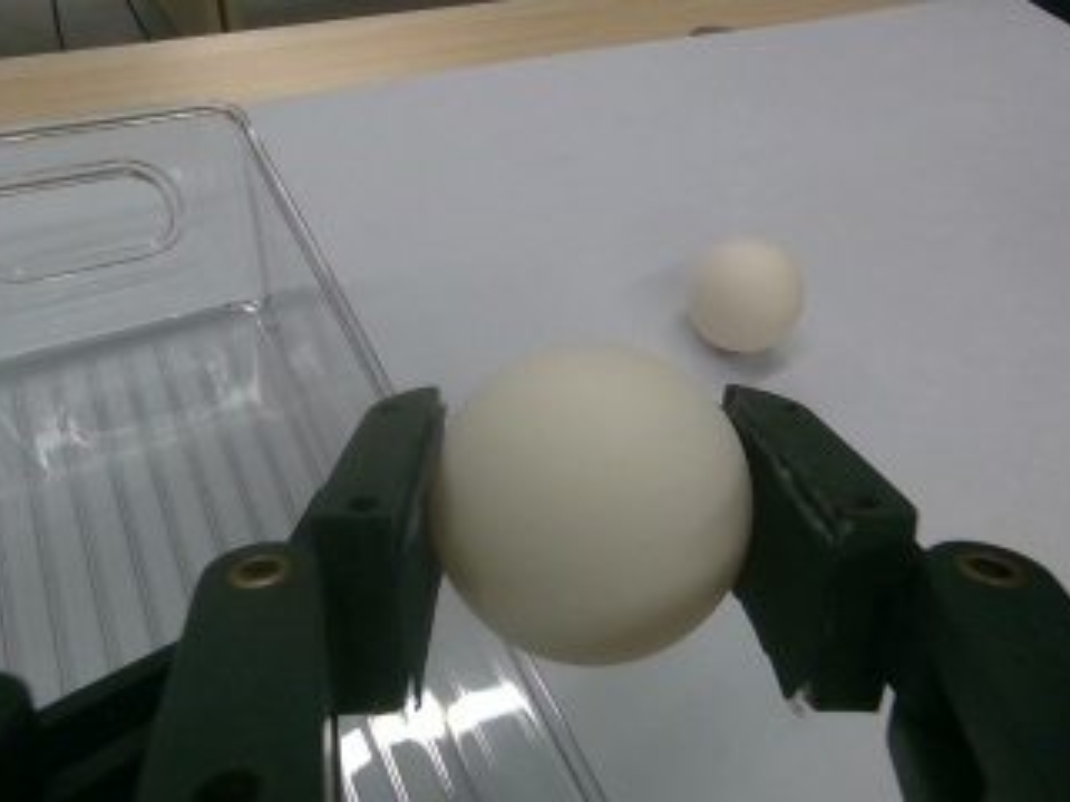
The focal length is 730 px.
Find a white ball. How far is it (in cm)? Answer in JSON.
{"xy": [743, 292], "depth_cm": 24.2}
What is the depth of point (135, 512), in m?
0.199
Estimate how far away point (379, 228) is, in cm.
28.0
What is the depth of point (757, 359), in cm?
26.7
